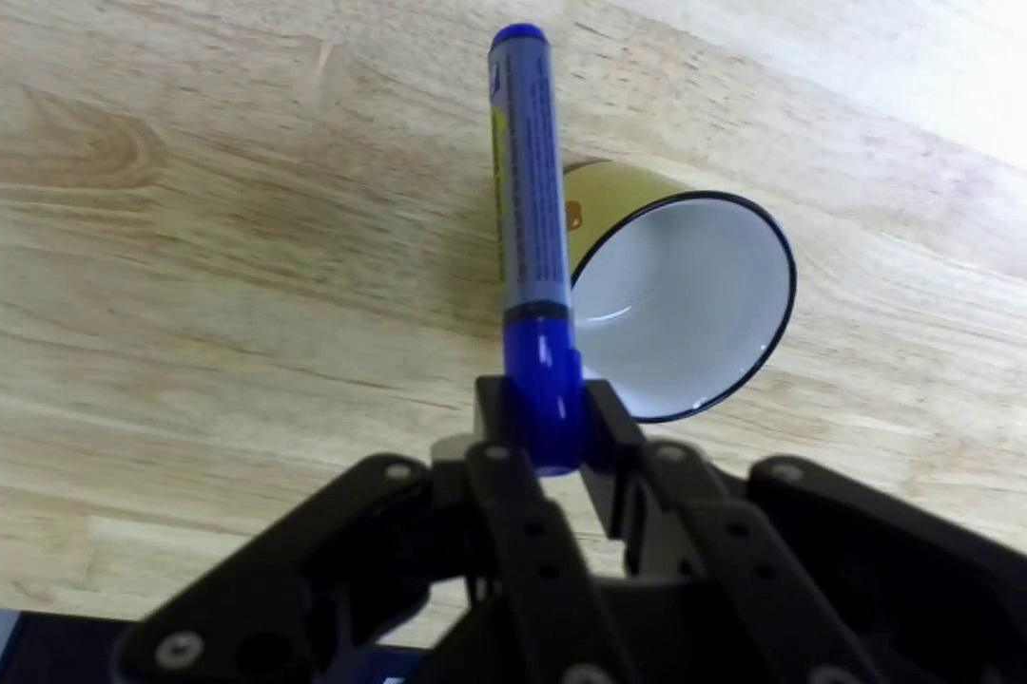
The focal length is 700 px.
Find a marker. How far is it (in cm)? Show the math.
Location: (543, 367)
Endpoints: (499, 252), (565, 246)
Span in pixels = sqrt((565 - 499)^2 + (252 - 246)^2) = 66 px
True span: about 1.7 cm
Distance from the camera = focal length * true span / span in pixels = 700 * 1.7 / 66 = 18.0 cm
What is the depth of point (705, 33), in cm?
30.7
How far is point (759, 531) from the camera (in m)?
0.098
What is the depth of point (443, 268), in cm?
33.5
